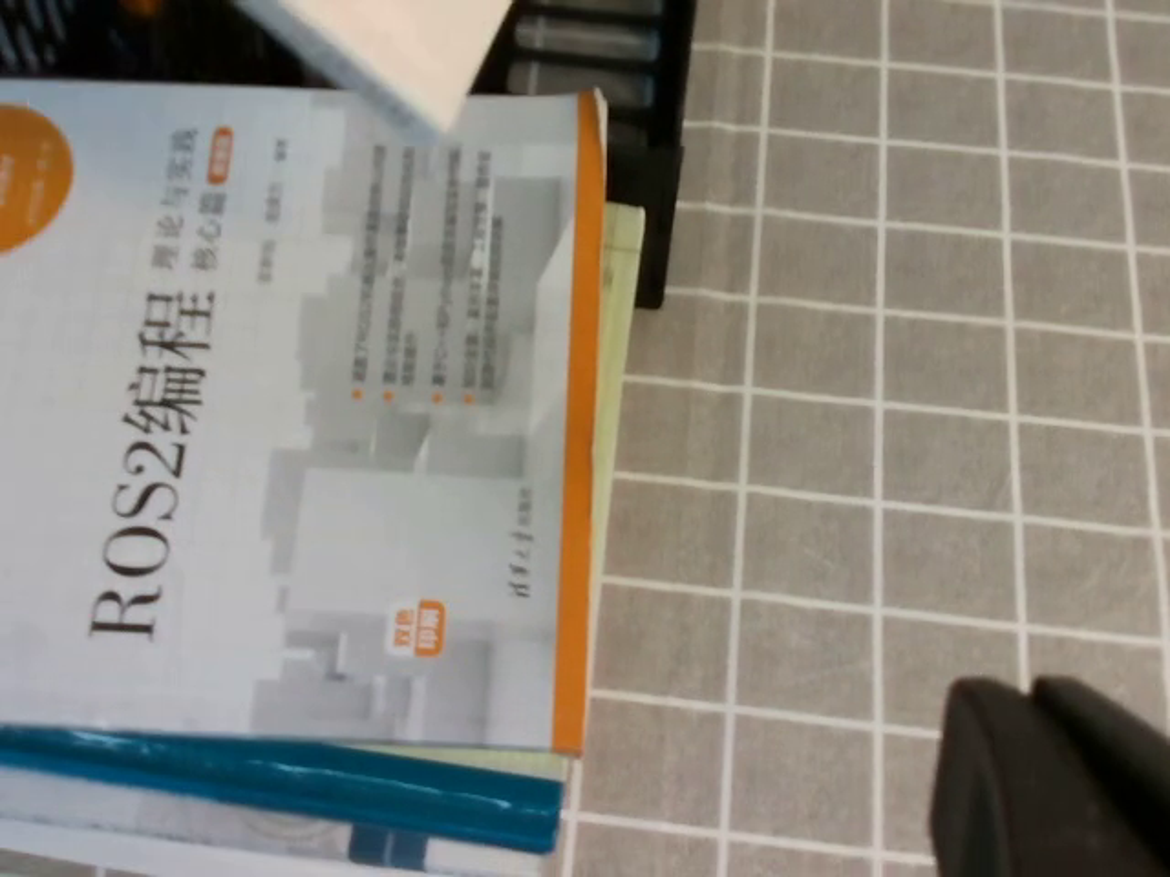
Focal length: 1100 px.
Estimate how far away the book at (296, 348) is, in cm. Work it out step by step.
Physical size ≈ 18.7 cm
Edge pixels: (287, 737), (303, 93)
Size in the image = √((303 − 287)² + (737 − 93)²) = 644 px
Depth = focal length × physical size ÷ size in the image = 1100 × 18.7 ÷ 644 = 31.9 cm
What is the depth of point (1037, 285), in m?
0.432
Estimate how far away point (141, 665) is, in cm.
28.1
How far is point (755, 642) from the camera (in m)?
0.380
